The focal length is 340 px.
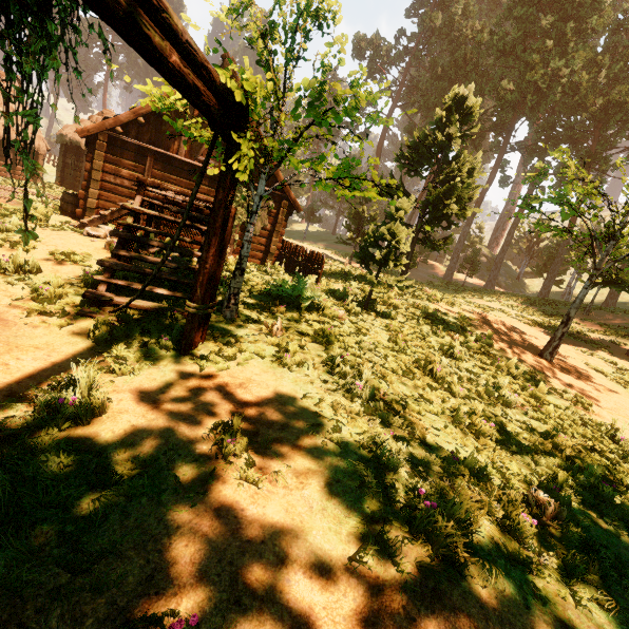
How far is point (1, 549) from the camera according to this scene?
2088 millimetres

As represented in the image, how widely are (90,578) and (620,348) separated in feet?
71.6

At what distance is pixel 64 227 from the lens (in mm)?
10329

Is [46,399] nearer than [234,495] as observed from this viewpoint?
No

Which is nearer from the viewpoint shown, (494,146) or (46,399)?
(46,399)

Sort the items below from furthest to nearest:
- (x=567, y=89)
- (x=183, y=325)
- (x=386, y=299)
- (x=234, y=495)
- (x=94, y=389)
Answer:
1. (x=567, y=89)
2. (x=386, y=299)
3. (x=183, y=325)
4. (x=94, y=389)
5. (x=234, y=495)

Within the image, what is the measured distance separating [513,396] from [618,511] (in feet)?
8.25

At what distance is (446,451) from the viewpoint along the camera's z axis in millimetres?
4289

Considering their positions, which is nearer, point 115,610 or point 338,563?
point 115,610

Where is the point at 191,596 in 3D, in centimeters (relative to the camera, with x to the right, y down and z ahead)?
(-75, 172, 206)

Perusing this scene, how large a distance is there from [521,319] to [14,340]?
20.9 meters

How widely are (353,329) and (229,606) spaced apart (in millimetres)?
6137

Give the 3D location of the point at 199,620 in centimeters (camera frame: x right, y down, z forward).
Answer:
(-67, 178, 196)

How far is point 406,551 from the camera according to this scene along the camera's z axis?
2.72m

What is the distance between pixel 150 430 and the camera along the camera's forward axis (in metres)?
3.30

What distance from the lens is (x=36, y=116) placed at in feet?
6.19

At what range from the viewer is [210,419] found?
3.64 meters

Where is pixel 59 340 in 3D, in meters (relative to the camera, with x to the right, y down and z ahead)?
(-3.49, 0.35, 4.62)

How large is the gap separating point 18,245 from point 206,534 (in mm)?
7836

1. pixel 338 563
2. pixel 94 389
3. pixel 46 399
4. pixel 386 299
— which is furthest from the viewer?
pixel 386 299

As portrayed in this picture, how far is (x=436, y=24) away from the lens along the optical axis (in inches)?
1348

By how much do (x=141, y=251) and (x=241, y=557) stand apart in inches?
318

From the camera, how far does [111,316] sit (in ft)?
17.8
